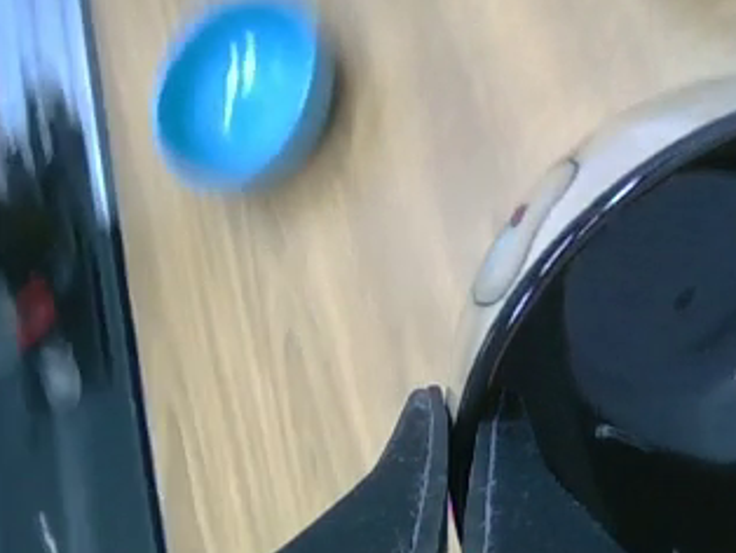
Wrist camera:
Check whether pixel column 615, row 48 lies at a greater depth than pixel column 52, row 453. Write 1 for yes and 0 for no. 0
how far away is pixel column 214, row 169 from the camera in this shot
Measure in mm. About 574 mm from the camera.
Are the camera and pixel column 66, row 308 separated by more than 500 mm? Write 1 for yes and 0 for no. 1
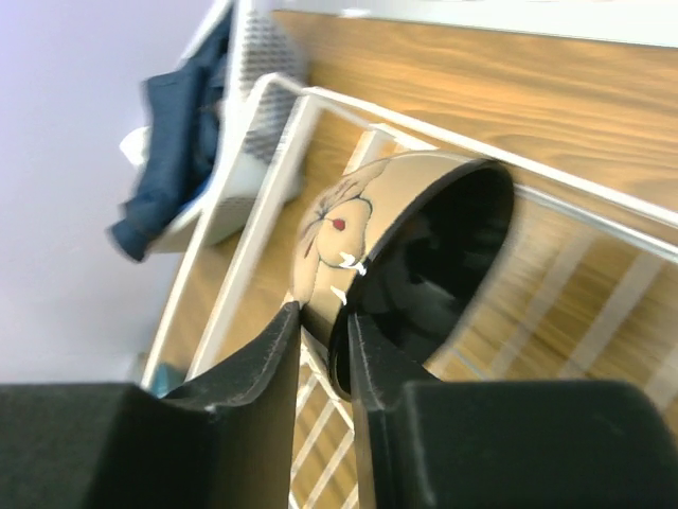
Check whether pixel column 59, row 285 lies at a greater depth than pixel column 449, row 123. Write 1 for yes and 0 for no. 1
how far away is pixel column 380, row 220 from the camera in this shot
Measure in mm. About 122 mm from the camera.
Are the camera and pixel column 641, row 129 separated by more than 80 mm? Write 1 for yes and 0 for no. 1
